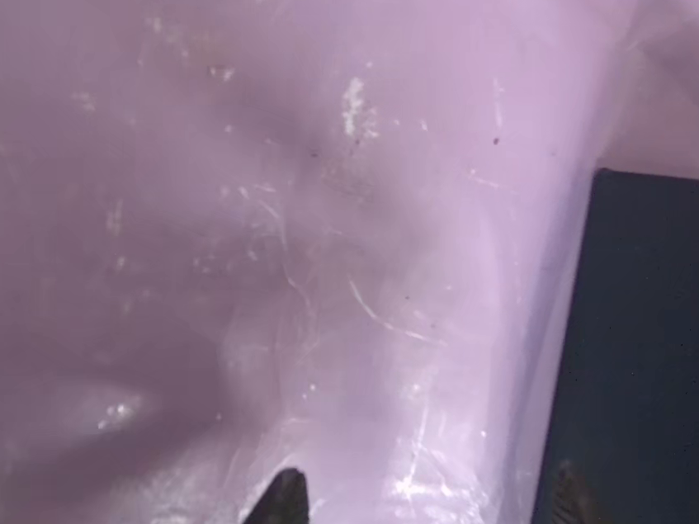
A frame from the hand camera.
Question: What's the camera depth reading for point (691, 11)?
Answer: 0.161m.

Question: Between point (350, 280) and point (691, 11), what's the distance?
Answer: 0.143m.

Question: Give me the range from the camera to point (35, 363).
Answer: 0.097m.

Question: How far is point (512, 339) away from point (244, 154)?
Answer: 0.085m.

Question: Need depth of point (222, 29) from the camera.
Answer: 0.097m.

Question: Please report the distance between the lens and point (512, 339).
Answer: 0.148m.

